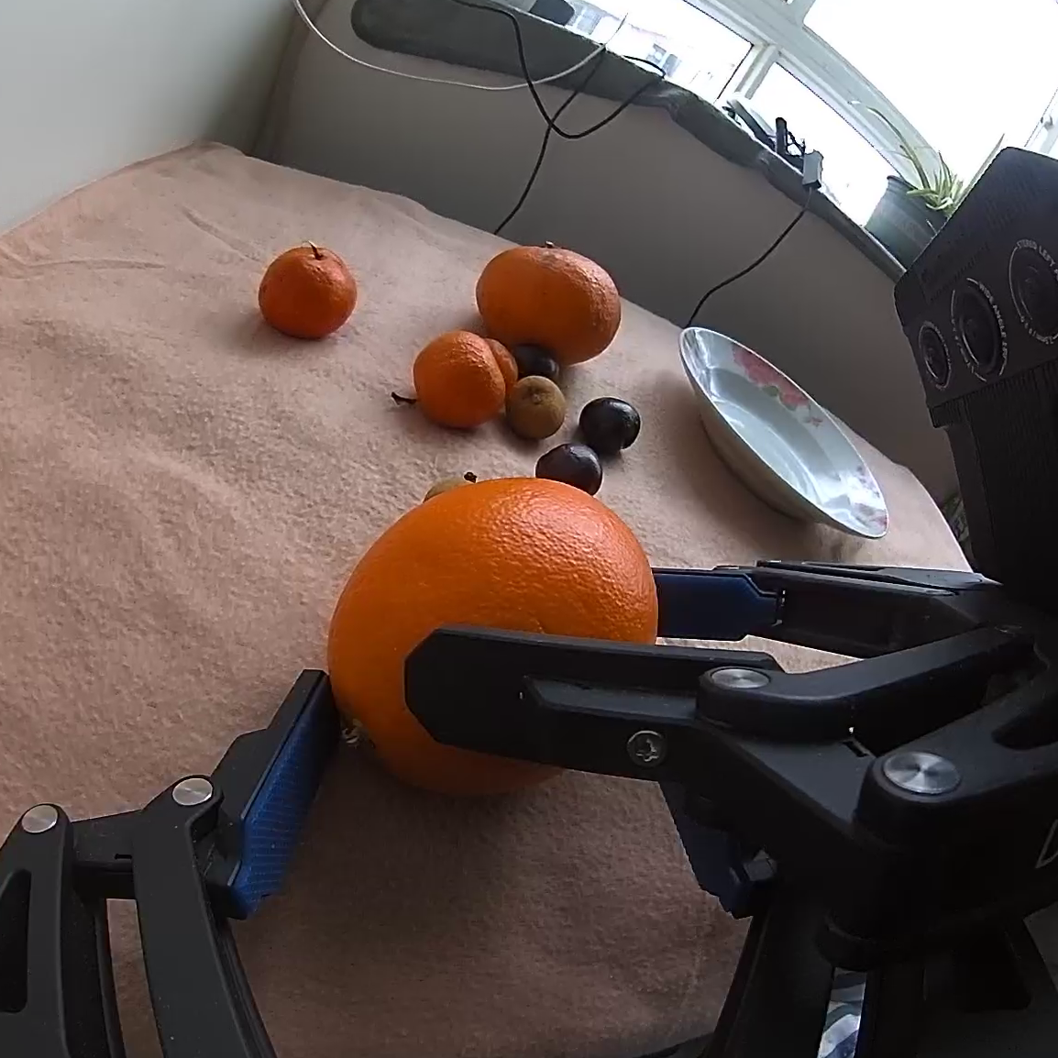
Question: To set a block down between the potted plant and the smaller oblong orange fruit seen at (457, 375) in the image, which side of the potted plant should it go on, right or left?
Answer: Left.

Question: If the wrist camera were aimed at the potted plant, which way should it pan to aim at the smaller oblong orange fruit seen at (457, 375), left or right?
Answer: Left.

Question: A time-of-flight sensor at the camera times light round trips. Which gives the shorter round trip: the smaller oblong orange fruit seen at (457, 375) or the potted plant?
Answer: The smaller oblong orange fruit.

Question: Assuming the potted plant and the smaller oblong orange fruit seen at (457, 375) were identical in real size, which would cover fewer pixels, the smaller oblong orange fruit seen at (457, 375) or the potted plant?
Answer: The potted plant.

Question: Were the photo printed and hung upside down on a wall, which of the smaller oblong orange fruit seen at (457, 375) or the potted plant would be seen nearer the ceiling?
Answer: The smaller oblong orange fruit.

